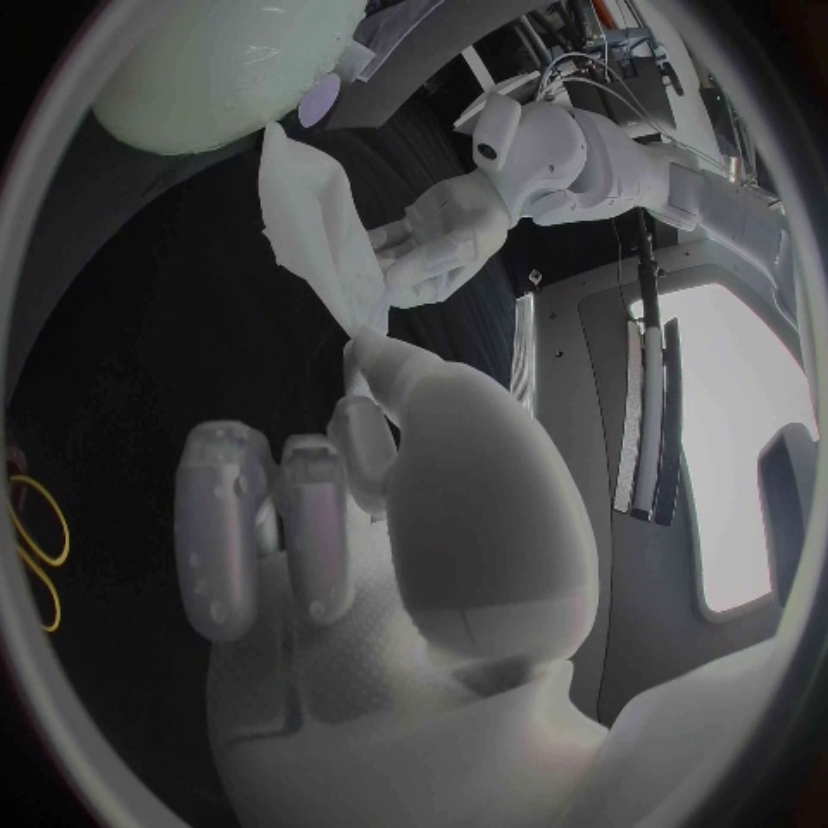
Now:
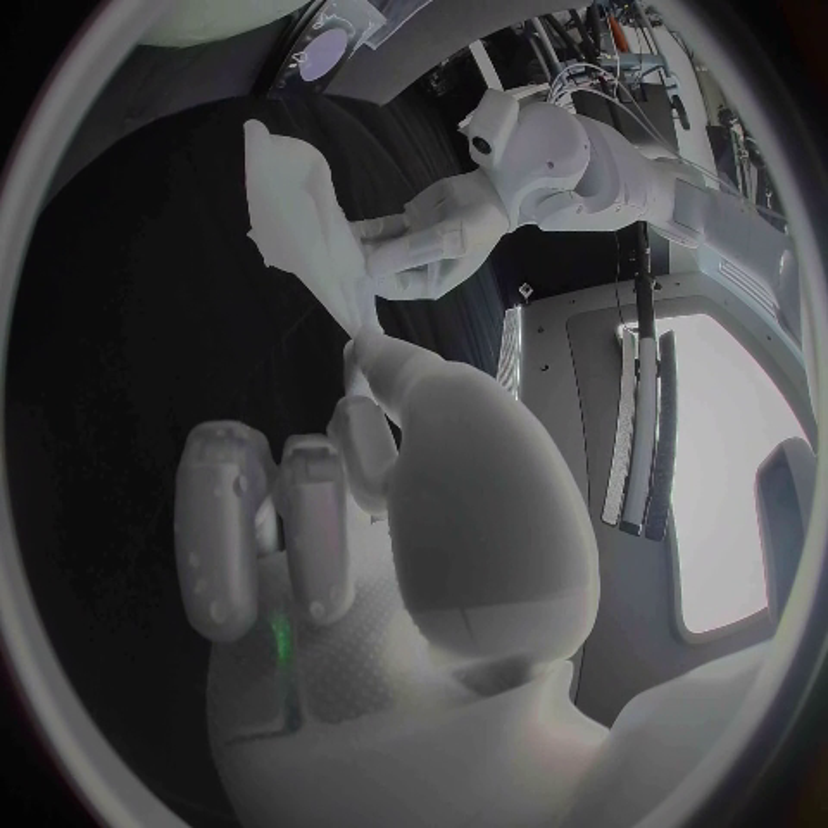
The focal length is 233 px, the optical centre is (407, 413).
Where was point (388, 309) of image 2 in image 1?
[401, 317]
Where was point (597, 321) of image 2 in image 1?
[608, 302]
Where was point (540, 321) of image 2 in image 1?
[552, 307]
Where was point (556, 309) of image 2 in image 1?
[566, 293]
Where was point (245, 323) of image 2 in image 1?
[271, 354]
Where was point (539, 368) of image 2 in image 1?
[553, 355]
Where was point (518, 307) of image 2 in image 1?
[529, 295]
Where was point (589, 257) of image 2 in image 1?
[595, 237]
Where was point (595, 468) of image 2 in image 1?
[614, 451]
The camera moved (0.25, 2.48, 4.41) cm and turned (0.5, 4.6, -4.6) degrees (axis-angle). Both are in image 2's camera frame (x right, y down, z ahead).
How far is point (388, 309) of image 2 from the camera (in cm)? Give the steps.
Same point in image 1: (401, 317)
Lens distortion: too large to triangulate
Depth ≈ 95.2 cm
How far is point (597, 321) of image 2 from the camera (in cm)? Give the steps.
Same point in image 1: (608, 302)
Lens distortion: too large to triangulate
Depth ≈ 175.0 cm
